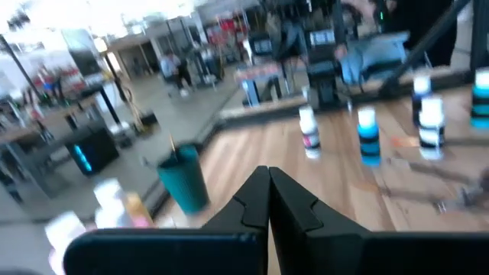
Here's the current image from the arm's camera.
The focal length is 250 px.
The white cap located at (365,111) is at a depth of 425 mm.
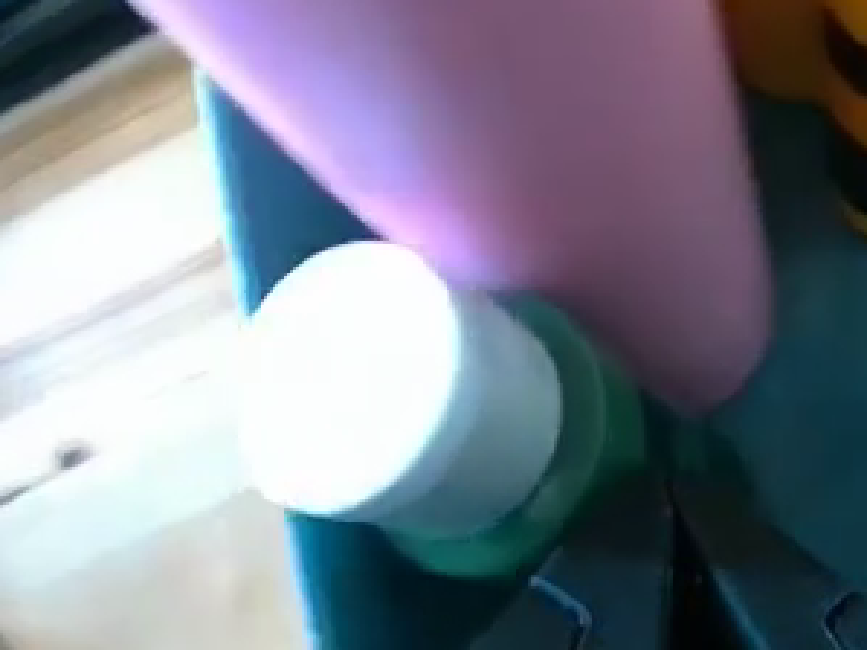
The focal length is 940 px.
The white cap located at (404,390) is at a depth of 82 mm.
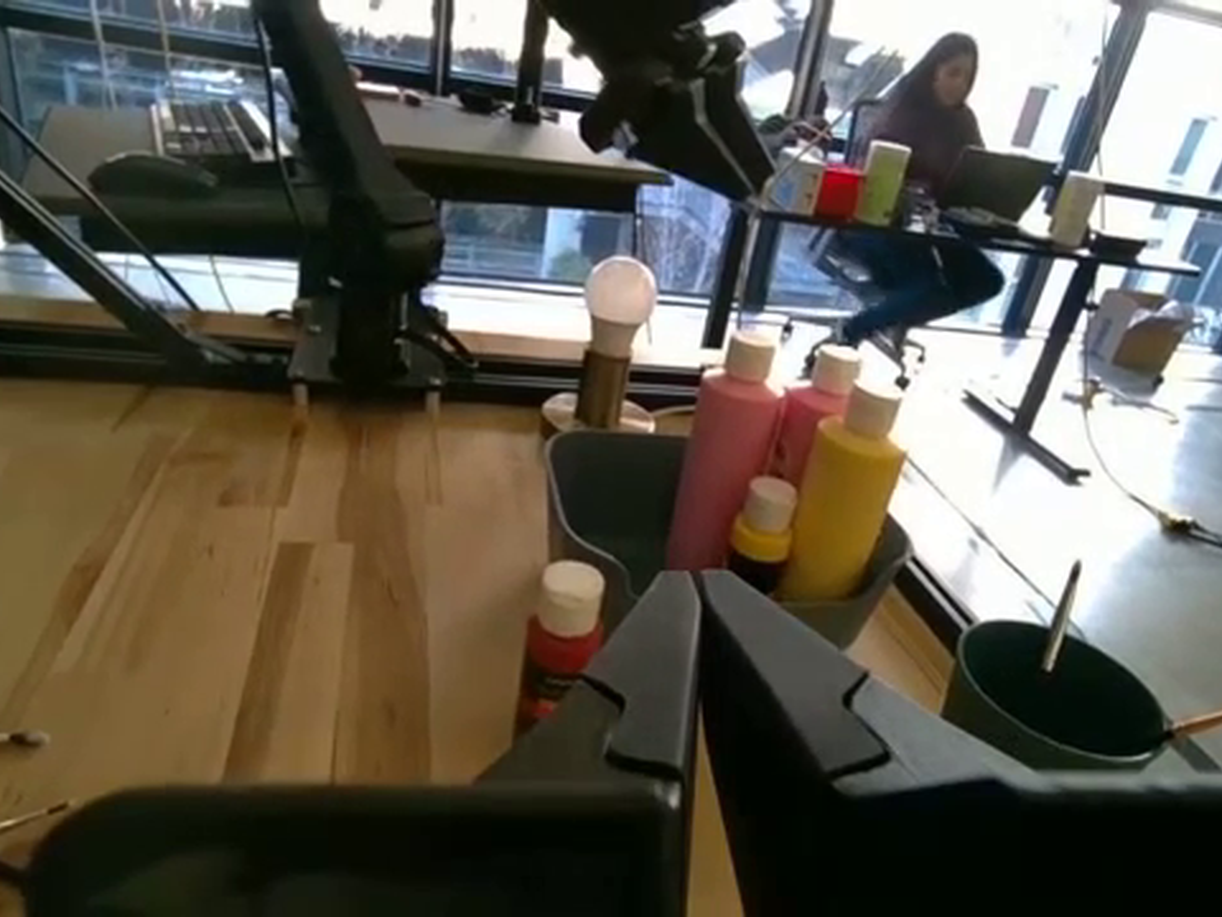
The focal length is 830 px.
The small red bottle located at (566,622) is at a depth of 351 mm.
